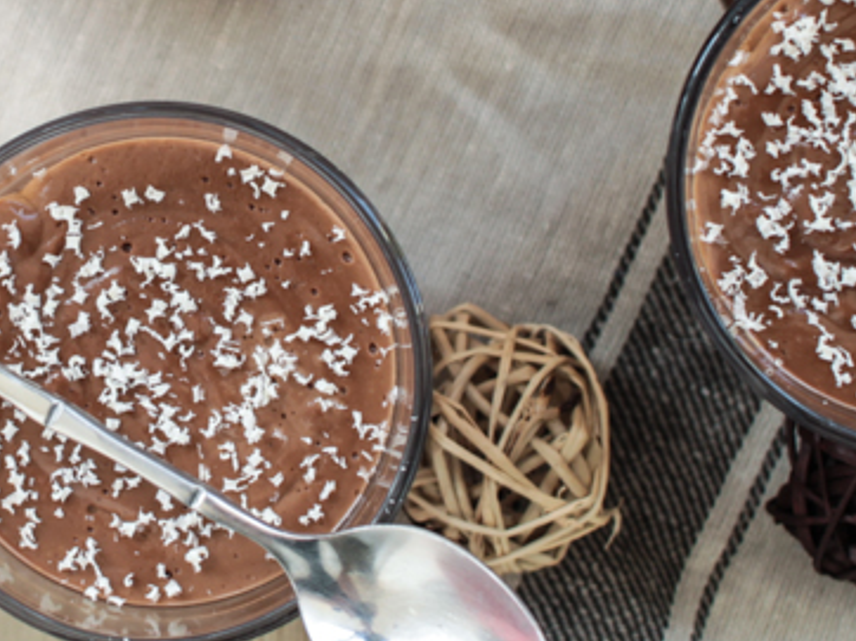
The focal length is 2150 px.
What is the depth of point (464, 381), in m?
0.349
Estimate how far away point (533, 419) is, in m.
0.346
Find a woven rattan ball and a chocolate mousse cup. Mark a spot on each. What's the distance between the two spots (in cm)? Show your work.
Woven rattan ball: pixel (511, 443), depth: about 34.7 cm
Chocolate mousse cup: pixel (816, 377), depth: about 34.5 cm
Gap in the image plane: about 5.0 cm
Depth gap = 34.7 - 34.5 = 0.2 cm
Distance = sqrt(gap in the image plane^2 + depth gap^2) = sqrt(5.0^2 + 0.2^2) = 5.0 cm
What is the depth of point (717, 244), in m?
0.343
